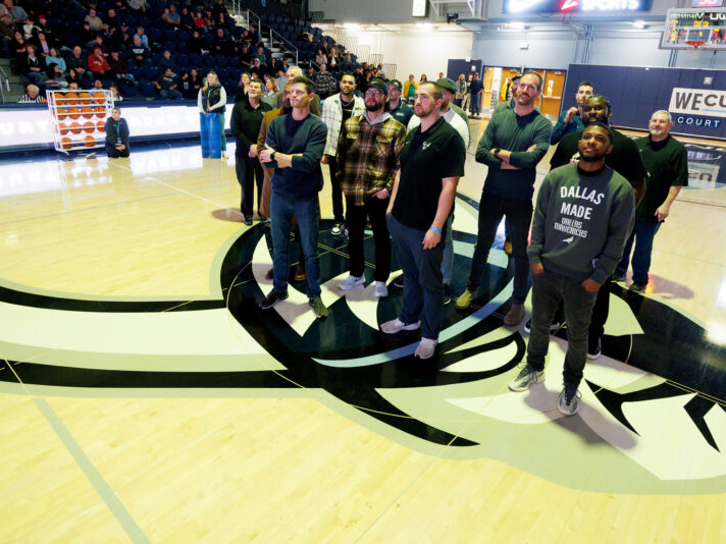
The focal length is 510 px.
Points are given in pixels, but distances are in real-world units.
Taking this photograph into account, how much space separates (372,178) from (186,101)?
32.1 ft

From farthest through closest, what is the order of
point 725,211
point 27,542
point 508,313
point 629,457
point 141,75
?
point 141,75 > point 725,211 > point 508,313 > point 629,457 > point 27,542

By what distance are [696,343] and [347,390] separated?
2768mm

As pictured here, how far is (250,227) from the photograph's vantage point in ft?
20.1

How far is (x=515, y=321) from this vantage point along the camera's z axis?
4.00m

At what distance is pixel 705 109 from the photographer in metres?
17.6

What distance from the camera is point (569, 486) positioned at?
8.15ft

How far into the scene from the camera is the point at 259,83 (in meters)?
5.28

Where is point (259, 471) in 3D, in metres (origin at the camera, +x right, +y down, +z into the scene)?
(-0.51, 0.99, 2.54)

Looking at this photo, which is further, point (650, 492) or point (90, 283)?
point (90, 283)

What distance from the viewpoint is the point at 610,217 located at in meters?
2.55

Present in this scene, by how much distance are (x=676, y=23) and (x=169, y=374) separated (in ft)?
65.7

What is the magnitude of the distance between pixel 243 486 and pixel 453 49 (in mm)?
25839

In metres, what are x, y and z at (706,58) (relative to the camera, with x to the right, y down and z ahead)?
(12.14, -7.56, 18.00)

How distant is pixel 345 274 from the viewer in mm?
4896

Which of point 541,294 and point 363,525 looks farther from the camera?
point 541,294

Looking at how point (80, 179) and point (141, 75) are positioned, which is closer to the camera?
point (80, 179)

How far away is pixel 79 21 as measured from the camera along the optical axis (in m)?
13.2

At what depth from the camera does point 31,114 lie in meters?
9.82

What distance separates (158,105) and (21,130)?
9.50 ft

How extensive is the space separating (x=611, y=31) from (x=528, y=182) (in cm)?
2008

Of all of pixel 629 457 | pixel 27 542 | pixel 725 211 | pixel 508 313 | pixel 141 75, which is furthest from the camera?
pixel 141 75

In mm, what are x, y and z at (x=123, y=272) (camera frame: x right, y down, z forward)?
(-2212, 4, 4765)
